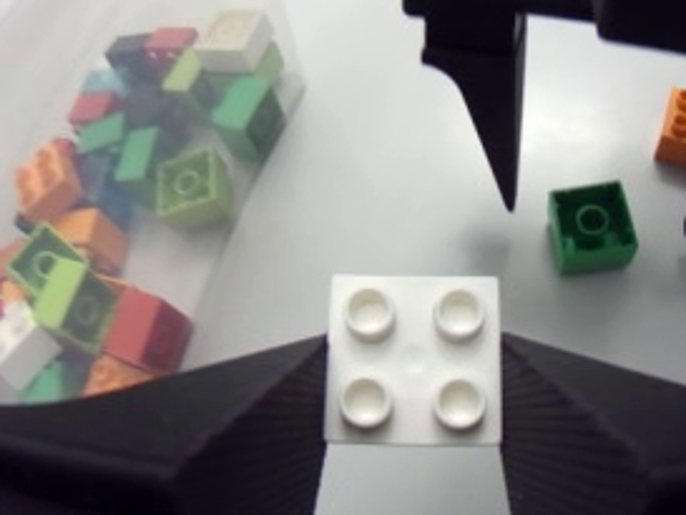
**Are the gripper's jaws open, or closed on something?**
Closed on a brick

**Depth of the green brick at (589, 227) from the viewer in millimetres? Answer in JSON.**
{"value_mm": 222}

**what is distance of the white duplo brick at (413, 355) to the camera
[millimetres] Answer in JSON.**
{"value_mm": 104}

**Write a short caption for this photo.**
A gripper holds a toy brick above a pale surface, beside a translucent container of colourful bricks.

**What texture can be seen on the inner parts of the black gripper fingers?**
They have rows of fine ridges.

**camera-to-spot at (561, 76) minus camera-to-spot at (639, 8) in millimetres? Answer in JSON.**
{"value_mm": 171}

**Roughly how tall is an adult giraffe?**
An adult giraffe is roughly 4.5 to 5.5 metres tall.

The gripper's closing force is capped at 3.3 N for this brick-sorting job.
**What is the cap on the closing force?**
3.3 N

